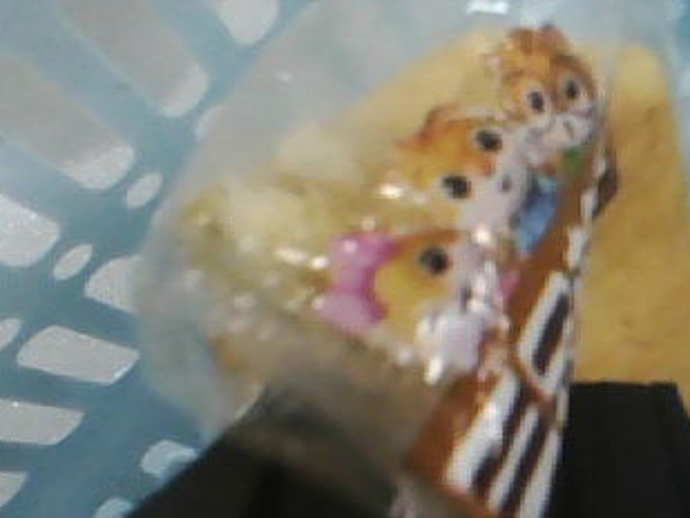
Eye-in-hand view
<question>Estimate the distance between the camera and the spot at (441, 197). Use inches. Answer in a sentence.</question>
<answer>Measured from the camera, the spot at (441, 197) is 3.7 in away.</answer>
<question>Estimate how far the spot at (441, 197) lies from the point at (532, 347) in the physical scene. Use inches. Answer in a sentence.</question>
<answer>The point at (532, 347) and the spot at (441, 197) sit about 0.6 in from each other.</answer>
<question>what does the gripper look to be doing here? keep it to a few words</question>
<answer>handling a snack bag at a basket</answer>
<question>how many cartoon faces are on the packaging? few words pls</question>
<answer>three faces</answer>
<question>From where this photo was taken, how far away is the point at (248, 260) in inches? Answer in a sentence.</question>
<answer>The point at (248, 260) has a depth from the camera of 3.6 in.</answer>
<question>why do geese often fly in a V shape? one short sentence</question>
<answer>It saves energy, since each bird gets lift from the air coming off the one ahead.</answer>
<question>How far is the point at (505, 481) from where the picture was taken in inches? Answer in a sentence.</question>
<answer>The range from the camera to the point at (505, 481) is 3.5 in.</answer>
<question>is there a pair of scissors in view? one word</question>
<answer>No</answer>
